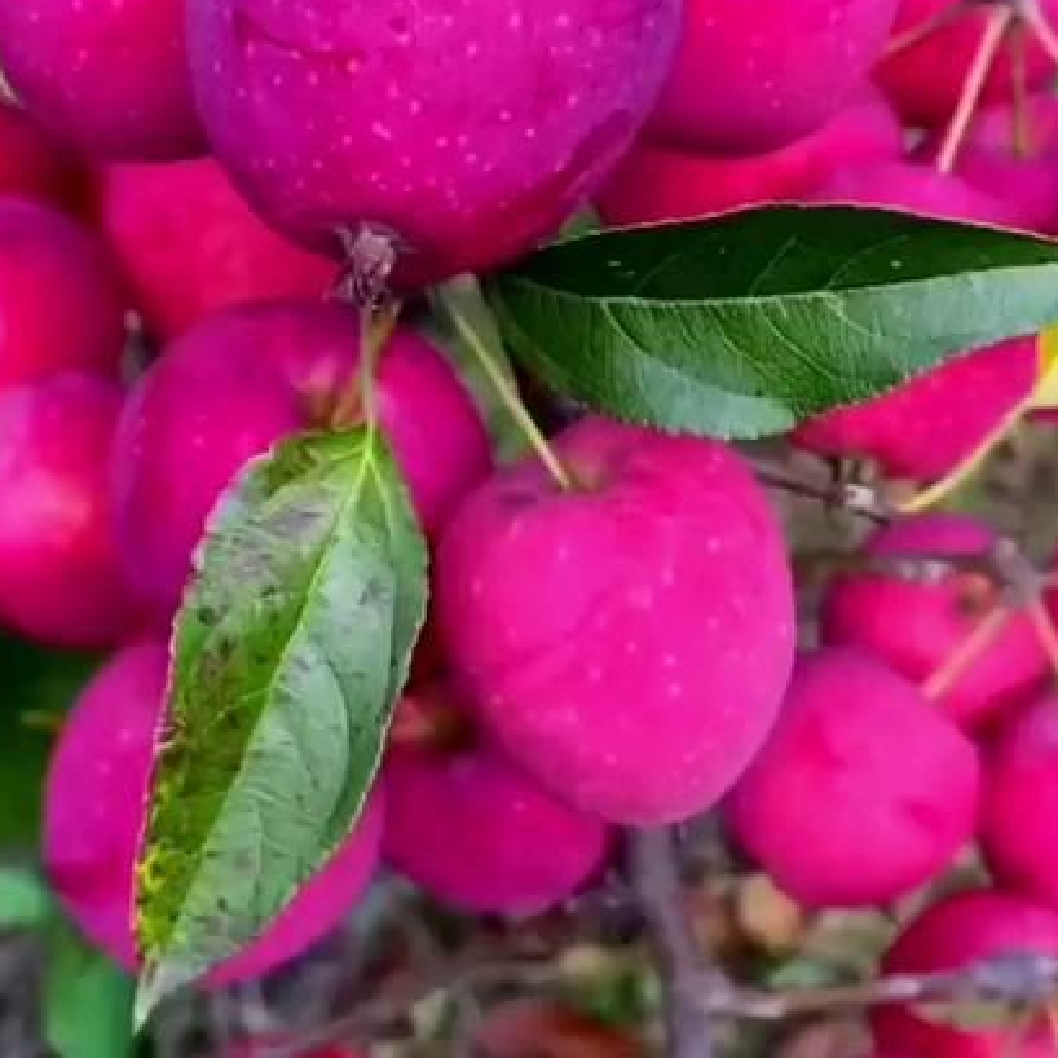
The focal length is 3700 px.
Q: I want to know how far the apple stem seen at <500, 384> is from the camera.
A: Looks like 0.382 m.
